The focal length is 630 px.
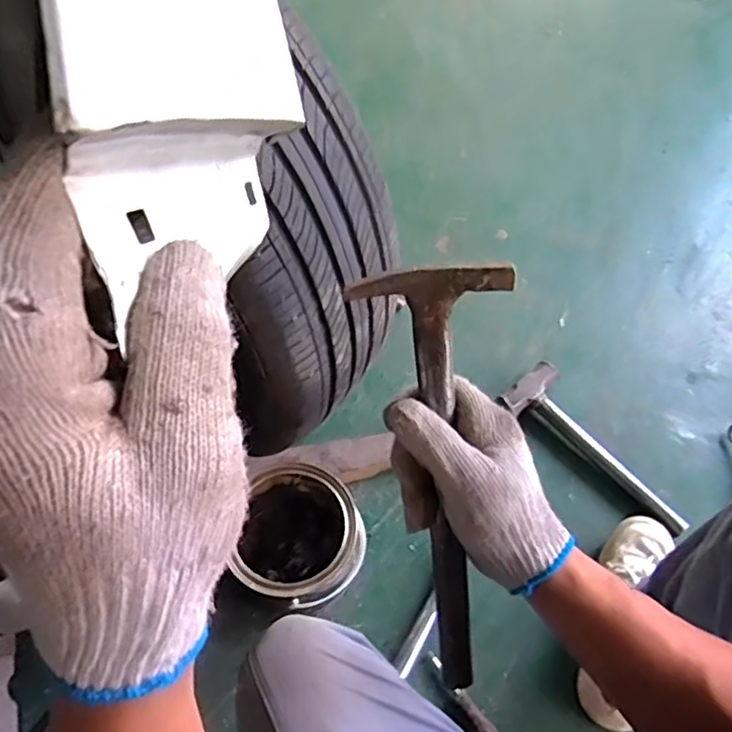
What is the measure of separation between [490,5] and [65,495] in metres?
1.734

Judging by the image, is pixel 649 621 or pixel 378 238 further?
pixel 378 238

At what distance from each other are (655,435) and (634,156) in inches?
24.84

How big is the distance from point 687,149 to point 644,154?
0.094m

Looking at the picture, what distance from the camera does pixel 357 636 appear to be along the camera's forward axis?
2.137ft

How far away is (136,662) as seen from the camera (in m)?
0.181

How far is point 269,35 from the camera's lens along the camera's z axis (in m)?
0.282

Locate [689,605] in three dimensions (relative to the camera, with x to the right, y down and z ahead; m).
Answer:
(0.299, 0.221, 0.574)

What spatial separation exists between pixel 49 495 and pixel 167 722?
0.099 meters

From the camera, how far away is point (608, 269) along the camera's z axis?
1166 millimetres

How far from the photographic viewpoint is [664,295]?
3.722ft

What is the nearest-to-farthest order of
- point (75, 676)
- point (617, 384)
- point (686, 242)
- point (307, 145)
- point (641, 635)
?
point (75, 676) < point (641, 635) < point (307, 145) < point (617, 384) < point (686, 242)

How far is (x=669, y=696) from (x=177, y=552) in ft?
1.083

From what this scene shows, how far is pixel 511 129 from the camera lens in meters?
1.359

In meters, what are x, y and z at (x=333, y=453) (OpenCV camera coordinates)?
(-0.048, 0.130, 0.929)

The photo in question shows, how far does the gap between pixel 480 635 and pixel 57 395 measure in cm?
78.4

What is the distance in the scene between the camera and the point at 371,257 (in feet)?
1.982

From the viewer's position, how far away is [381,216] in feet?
1.970

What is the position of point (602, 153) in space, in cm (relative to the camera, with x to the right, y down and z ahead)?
(48.6, -43.7, 130.8)

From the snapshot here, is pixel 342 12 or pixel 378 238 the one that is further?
pixel 342 12

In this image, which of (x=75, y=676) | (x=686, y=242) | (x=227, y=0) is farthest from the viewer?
(x=686, y=242)

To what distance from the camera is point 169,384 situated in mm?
167

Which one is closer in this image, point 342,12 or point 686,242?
point 686,242
